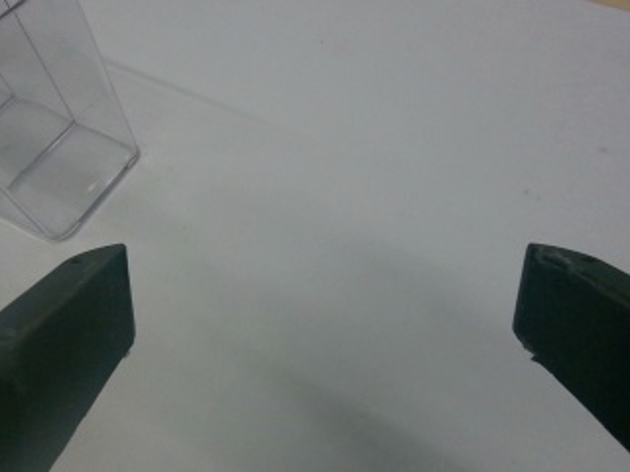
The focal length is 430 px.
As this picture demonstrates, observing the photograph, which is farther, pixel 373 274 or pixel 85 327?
pixel 373 274

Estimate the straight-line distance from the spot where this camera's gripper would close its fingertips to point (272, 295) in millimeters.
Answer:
66

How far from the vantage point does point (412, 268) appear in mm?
184

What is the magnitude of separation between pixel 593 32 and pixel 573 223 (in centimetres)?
15.0

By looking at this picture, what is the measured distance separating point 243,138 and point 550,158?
15.3cm

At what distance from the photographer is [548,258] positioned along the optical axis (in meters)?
0.085

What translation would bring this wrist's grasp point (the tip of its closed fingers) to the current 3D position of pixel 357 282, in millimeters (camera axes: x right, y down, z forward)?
(17, 13, 66)

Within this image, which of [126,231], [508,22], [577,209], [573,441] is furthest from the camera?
[508,22]

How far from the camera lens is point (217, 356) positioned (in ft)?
0.522

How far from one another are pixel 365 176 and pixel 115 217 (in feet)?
0.386

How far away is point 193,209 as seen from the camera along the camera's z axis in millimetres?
192

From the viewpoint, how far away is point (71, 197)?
0.184m

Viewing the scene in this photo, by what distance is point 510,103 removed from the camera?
0.784ft

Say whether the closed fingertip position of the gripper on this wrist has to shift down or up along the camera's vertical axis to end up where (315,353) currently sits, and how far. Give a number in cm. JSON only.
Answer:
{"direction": "down", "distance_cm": 3.8}

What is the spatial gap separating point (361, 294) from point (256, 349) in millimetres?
47

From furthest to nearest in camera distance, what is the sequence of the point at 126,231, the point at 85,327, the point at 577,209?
the point at 577,209, the point at 126,231, the point at 85,327

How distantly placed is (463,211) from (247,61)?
14.7 centimetres

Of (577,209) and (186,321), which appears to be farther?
(577,209)

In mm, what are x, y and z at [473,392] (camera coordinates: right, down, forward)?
(57, 57, 160)

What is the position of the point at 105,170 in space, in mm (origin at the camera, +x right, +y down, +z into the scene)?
(-100, -31, 196)

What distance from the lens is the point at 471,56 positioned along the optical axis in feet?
0.846

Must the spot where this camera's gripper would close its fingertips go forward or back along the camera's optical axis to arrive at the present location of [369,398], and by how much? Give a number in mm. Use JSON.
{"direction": "forward", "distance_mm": 43}

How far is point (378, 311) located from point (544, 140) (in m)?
0.131

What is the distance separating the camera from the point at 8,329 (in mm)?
58

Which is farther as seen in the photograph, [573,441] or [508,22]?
[508,22]

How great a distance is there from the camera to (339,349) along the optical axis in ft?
0.539

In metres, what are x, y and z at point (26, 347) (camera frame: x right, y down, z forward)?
(-0.041, 0.016, 0.058)
